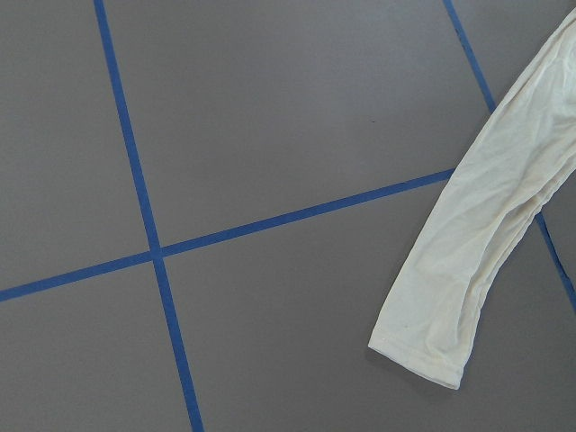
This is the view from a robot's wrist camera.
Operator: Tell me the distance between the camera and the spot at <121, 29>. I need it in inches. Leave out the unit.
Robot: 18.0
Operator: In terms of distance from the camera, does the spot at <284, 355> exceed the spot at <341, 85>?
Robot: no
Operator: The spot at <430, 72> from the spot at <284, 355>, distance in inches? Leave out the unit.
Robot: 13.9
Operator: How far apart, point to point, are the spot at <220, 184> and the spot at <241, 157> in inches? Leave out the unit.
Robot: 1.4
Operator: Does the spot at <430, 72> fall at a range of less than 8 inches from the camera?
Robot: no
